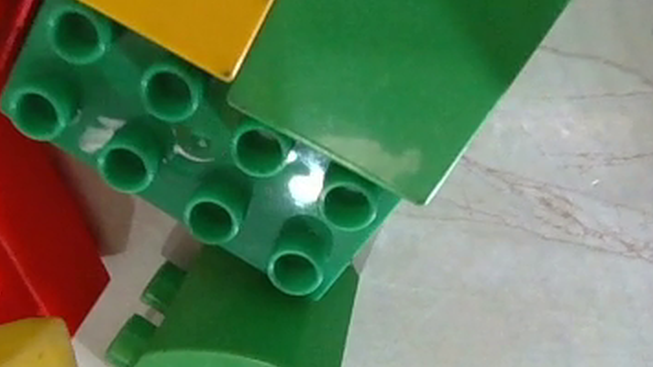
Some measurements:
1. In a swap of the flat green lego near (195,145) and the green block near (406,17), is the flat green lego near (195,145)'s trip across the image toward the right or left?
right
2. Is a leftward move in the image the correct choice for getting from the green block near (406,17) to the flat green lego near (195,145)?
yes
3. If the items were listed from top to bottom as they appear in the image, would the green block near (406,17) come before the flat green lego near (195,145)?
yes
